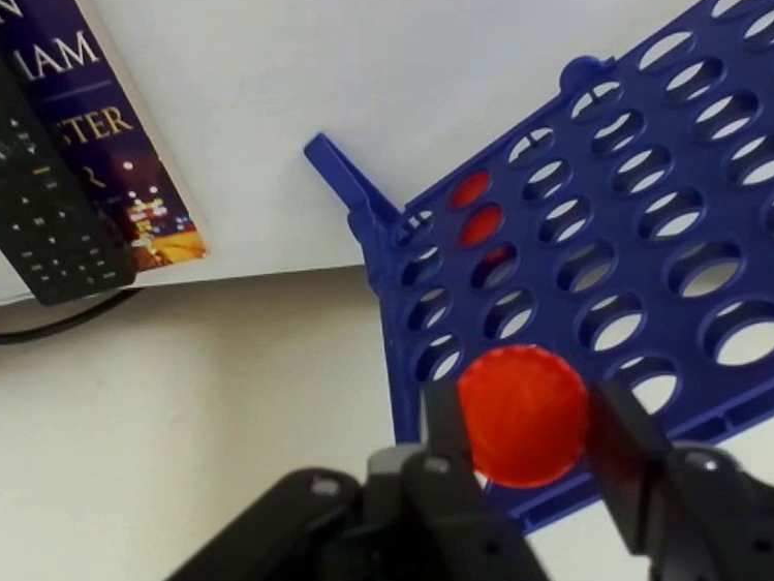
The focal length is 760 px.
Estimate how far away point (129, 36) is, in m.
0.362
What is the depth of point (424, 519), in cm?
10.9
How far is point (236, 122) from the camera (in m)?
0.400
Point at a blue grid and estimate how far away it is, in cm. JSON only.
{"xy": [739, 216], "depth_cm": 25.0}
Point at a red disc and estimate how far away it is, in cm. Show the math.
Position in the image: (520, 420)
Endpoints: (512, 345), (543, 486)
Apparent size = sqrt((543 - 512)^2 + (486 - 345)^2) = 144 px
Physical size ≈ 3.1 cm
Depth = focal length * physical size / apparent size = 760 * 3.1 / 144 = 16.4 cm
